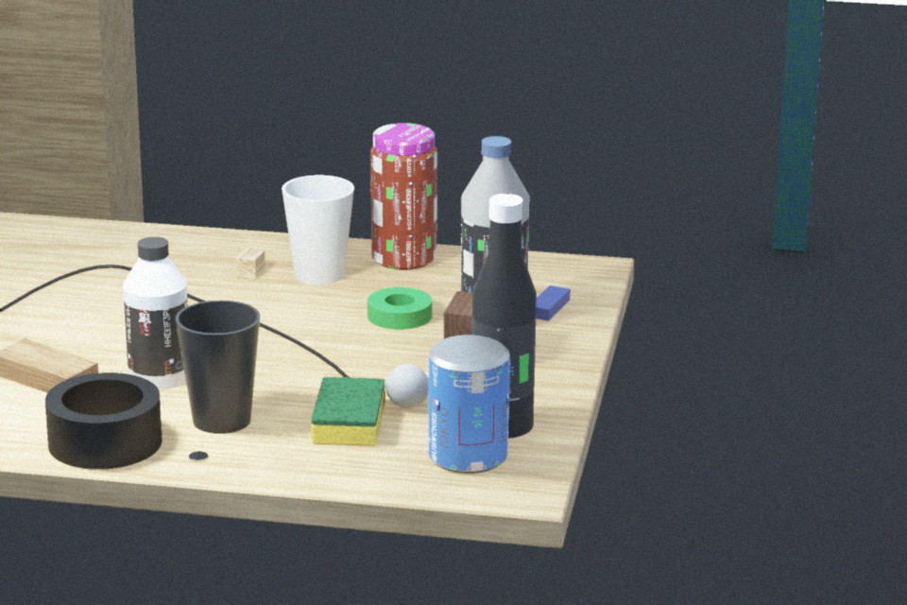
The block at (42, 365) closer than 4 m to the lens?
yep
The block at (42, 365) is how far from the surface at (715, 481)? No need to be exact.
~2.0 m
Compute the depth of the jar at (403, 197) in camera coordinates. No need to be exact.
~2.6 m
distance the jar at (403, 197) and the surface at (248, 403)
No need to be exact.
~0.4 m
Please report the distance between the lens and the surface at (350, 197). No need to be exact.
~2.5 m
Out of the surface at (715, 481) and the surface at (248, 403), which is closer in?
the surface at (248, 403)
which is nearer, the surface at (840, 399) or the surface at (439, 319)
the surface at (439, 319)
